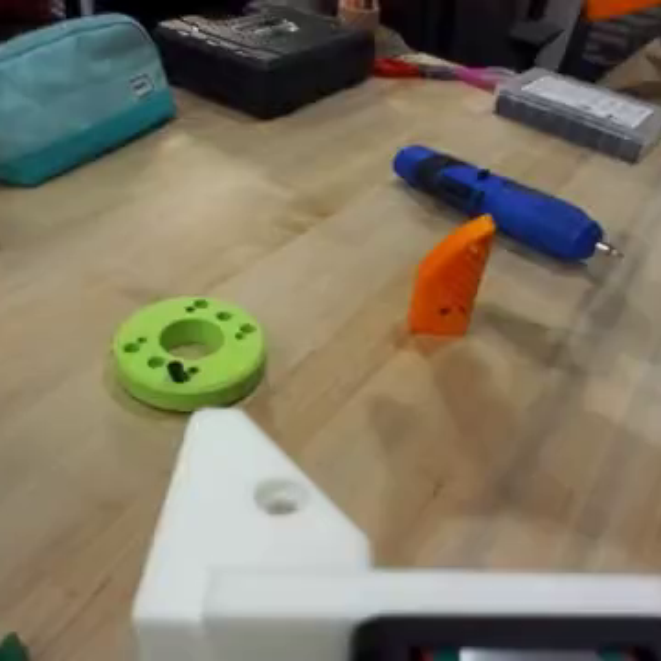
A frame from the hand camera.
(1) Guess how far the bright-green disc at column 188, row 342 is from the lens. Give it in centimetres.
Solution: Roughly 41.8 cm.
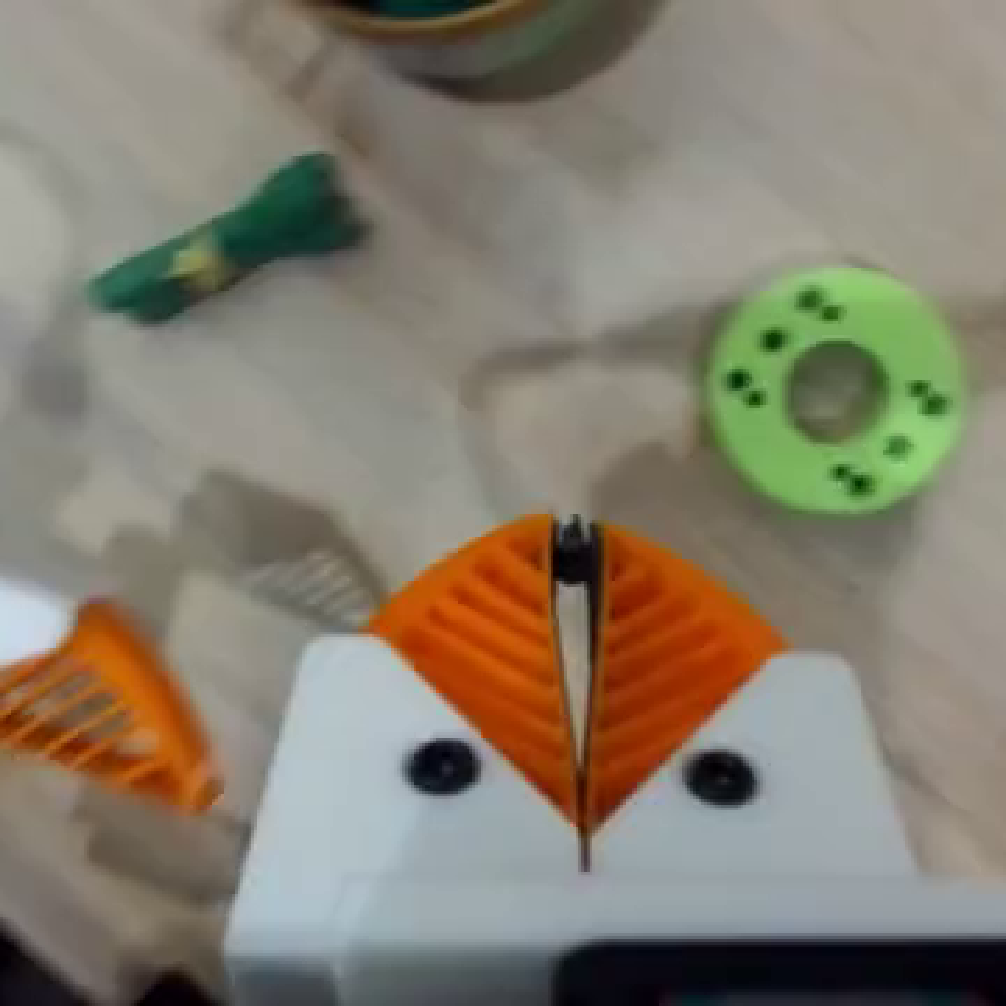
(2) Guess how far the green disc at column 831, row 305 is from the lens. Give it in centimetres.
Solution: Roughly 35.7 cm.
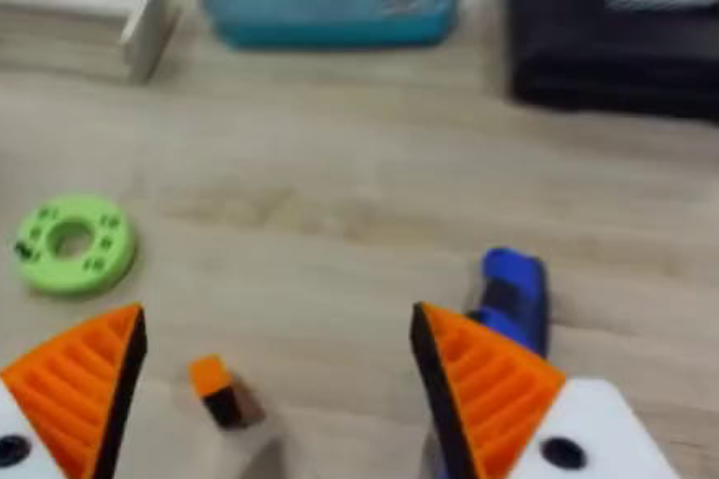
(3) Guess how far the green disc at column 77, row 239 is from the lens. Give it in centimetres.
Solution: Roughly 47.6 cm.
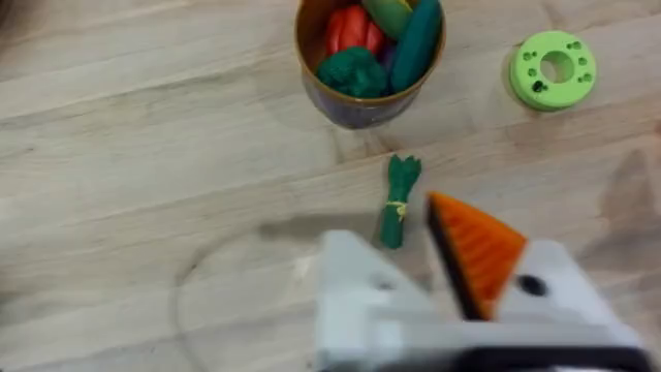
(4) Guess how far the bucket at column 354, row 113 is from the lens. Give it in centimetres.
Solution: Roughly 36.4 cm.
